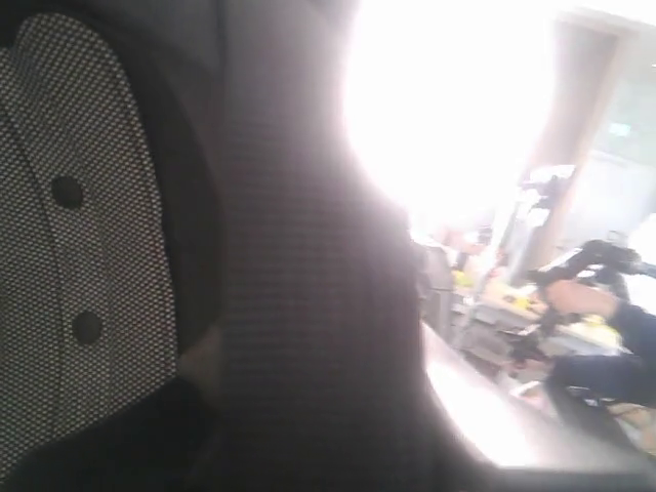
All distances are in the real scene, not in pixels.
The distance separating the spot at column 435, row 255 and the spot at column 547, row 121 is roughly 3.86 meters.
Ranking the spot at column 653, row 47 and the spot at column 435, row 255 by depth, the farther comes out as the spot at column 653, row 47.
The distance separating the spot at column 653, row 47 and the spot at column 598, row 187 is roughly 1.32 meters.
